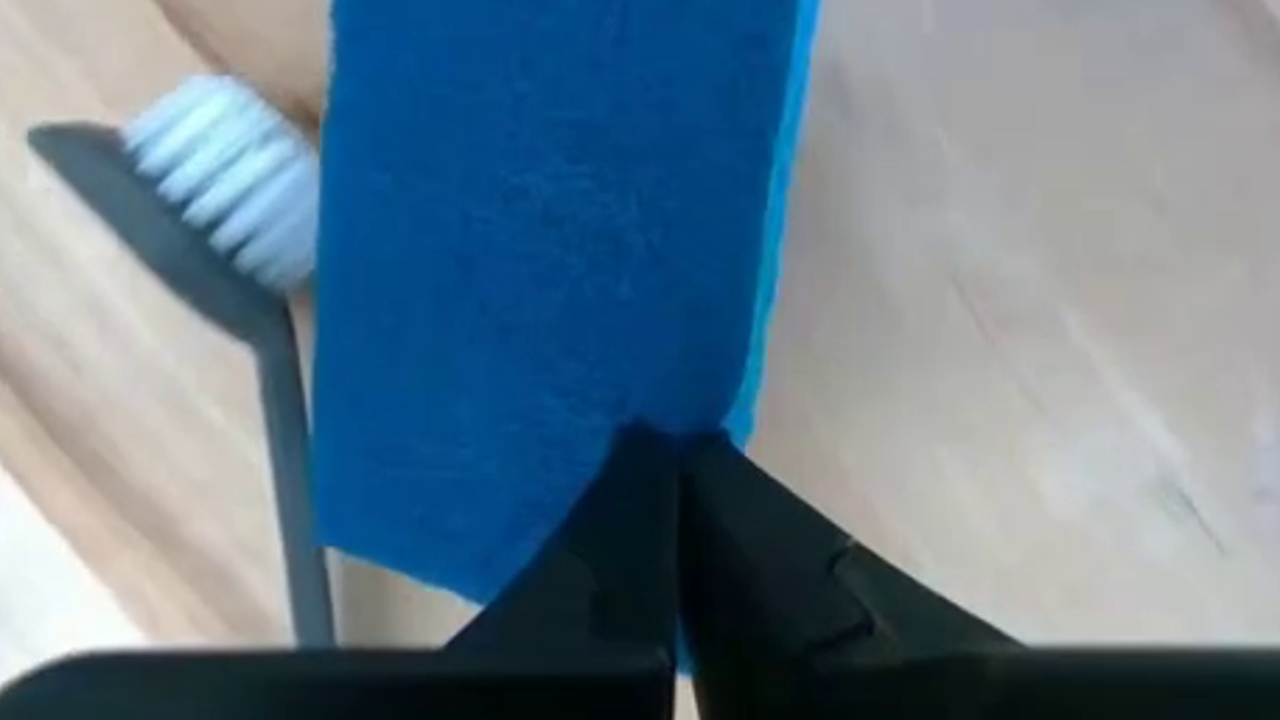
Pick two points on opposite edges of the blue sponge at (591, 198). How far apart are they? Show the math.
Actual size ≈ 5.7 cm
Edge pixels: (323, 181), (778, 210)
Size in pixels = √((778 - 323)² + (210 - 181)²) = 456 px
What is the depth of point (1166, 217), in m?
0.144
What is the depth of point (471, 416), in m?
0.114
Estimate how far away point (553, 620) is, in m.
0.062
